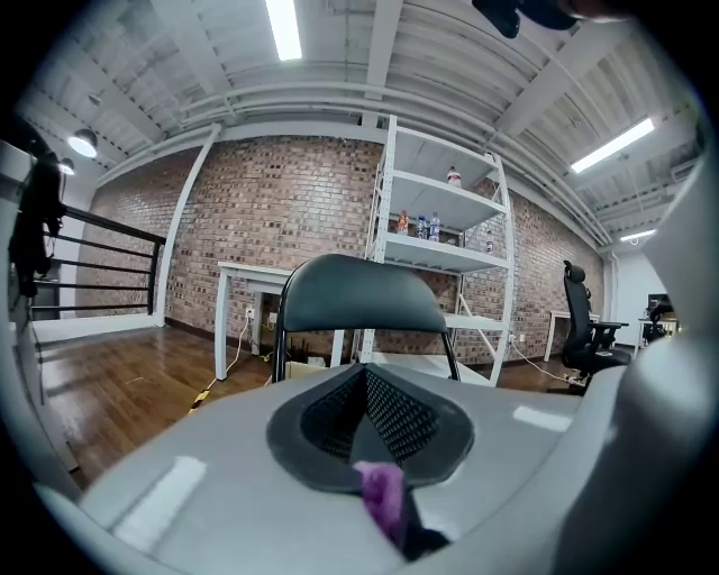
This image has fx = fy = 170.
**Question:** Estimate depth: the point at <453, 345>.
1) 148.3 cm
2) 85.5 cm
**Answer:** 1

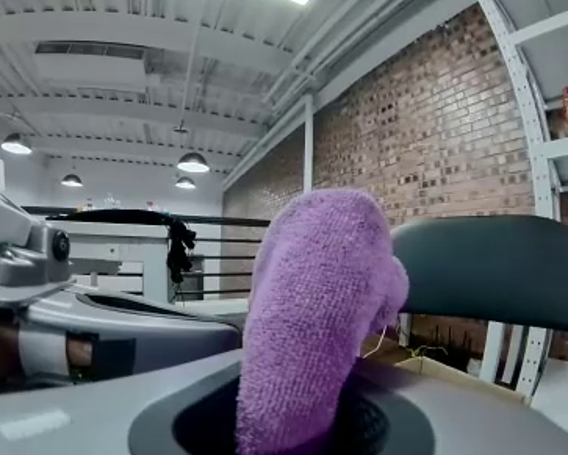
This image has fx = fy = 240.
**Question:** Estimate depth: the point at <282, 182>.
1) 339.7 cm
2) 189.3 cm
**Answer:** 1

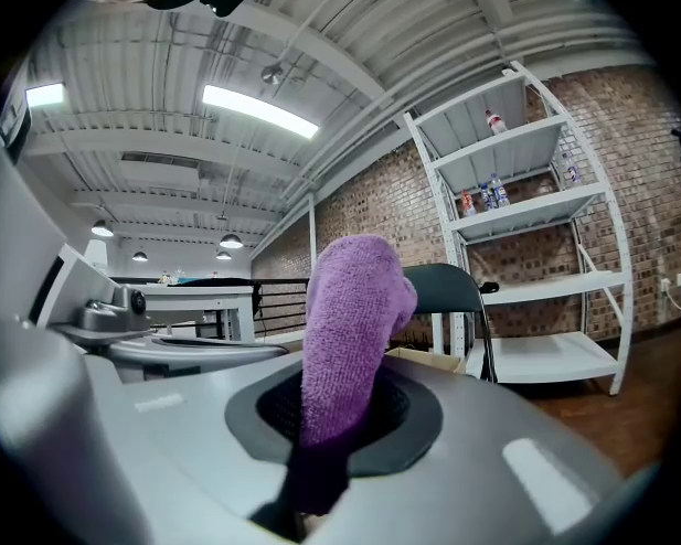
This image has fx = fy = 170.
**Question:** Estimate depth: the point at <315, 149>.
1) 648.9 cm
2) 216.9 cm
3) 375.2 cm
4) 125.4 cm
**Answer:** 2

